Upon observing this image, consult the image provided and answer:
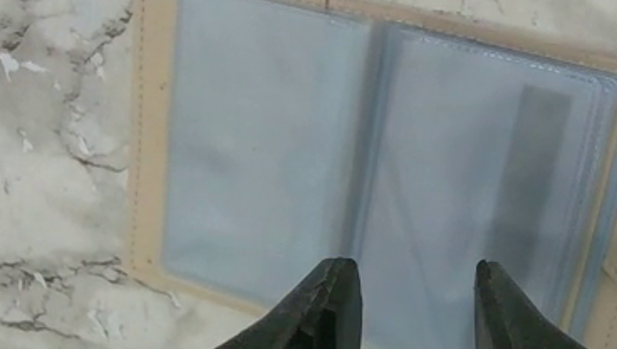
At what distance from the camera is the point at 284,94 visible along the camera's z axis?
0.221 metres

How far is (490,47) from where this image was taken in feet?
0.601

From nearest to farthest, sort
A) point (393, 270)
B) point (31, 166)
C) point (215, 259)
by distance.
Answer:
point (393, 270) → point (215, 259) → point (31, 166)

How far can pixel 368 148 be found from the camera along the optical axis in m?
0.214

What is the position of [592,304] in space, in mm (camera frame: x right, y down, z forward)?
(81, 37, 196)

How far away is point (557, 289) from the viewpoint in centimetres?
19.9

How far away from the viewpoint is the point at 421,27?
198 millimetres

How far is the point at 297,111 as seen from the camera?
22.1 cm

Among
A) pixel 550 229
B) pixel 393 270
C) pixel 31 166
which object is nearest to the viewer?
pixel 550 229

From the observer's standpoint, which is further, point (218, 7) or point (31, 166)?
point (31, 166)

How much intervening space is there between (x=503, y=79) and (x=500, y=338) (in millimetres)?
98

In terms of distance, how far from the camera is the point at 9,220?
0.918ft

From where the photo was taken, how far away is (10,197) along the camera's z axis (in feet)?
0.907

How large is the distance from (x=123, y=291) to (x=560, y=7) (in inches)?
6.89

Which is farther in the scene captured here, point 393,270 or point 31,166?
point 31,166

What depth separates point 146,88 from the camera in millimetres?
241

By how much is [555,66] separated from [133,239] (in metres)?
0.154

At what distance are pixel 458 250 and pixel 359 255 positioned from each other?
0.104ft

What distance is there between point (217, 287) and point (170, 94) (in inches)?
2.54

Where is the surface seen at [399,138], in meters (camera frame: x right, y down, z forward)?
(0.027, -0.010, 0.208)

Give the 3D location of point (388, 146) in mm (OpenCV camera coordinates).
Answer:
(24, -8, 210)

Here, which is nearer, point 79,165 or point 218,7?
point 218,7

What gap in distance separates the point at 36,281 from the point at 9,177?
0.127 ft
